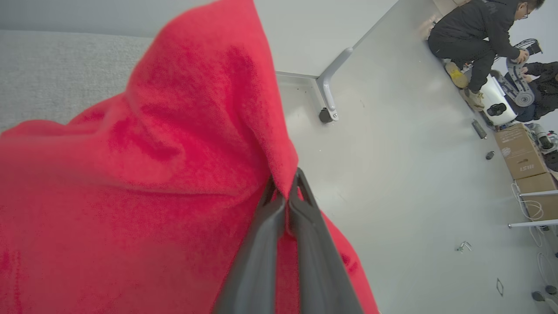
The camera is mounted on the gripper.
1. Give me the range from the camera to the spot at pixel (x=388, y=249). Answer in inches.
30.0 in
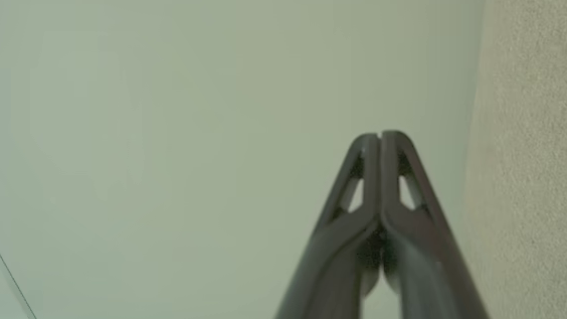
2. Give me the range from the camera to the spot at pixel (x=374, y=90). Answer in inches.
32.9 in
